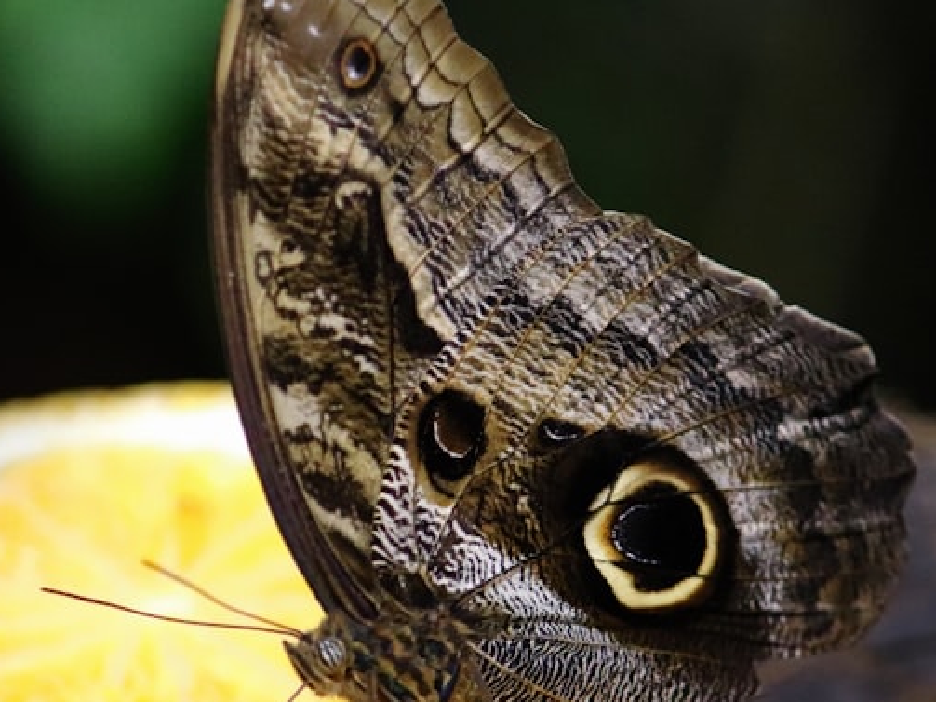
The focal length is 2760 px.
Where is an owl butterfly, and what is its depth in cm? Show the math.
Position in the image: (514, 390)
Endpoints: (231, 2), (752, 688)
Apparent span = √((752 - 231)² + (688 - 2)²) = 861 px
True span ≈ 8.0 cm
Distance from the camera = focal length × true span / apparent span = 2760 × 8.0 / 861 = 25.6 cm
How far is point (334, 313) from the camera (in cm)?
25.8
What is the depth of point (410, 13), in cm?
24.7
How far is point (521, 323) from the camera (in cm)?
25.6
